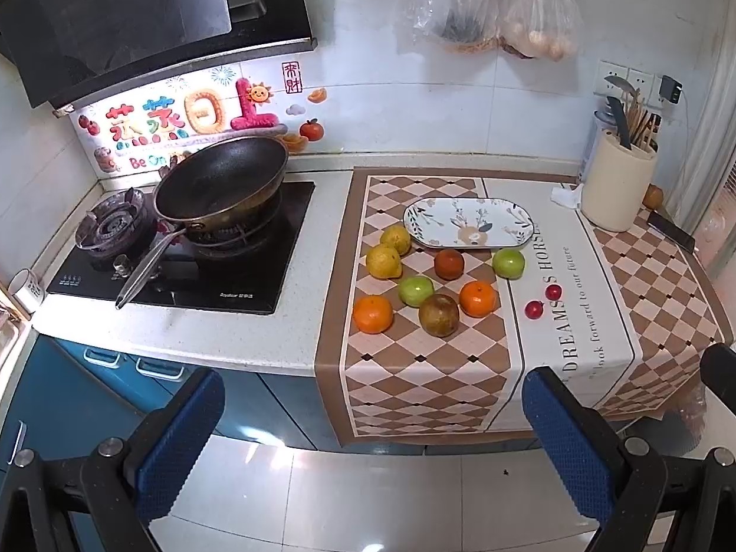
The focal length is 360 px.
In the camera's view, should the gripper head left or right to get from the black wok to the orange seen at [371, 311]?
right
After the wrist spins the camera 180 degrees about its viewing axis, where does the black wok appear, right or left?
right
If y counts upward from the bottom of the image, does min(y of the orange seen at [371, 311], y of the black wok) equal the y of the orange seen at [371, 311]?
yes
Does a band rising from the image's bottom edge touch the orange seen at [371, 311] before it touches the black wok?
yes
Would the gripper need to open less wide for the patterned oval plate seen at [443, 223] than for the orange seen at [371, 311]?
no
